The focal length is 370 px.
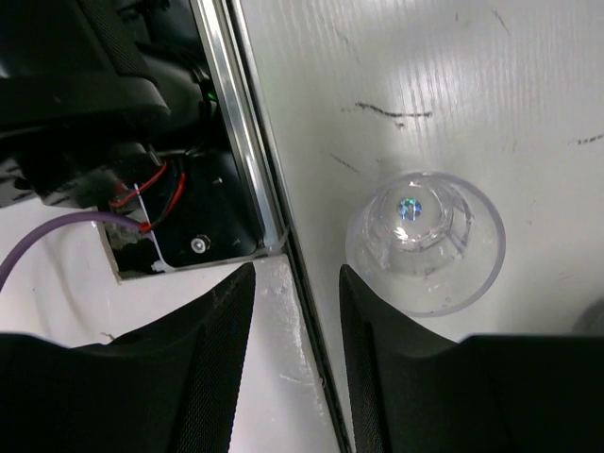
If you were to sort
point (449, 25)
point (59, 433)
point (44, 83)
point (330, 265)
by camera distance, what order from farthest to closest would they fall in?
point (330, 265) → point (449, 25) → point (44, 83) → point (59, 433)

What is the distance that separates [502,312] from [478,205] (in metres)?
0.070

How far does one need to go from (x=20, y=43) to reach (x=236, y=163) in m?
0.131

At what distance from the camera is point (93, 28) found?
0.353ft

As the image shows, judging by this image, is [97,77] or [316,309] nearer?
[97,77]

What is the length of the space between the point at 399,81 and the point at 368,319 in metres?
0.154

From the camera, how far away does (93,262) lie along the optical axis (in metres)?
0.266

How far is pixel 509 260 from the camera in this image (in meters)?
0.215

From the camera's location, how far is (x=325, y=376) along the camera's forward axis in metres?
0.259

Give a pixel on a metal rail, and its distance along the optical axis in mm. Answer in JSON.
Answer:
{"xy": [241, 142], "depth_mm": 218}

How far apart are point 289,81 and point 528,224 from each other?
15.8 centimetres

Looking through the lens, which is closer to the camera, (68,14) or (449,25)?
(68,14)

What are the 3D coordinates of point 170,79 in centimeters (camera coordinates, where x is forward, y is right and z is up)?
(17.8, -6.8, 7.0)

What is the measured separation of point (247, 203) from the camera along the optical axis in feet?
0.740

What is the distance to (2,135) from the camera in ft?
0.276

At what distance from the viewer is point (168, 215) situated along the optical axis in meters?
0.237

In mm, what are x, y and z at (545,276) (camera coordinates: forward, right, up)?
(214, 138, -31)

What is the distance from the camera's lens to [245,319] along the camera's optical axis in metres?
0.130
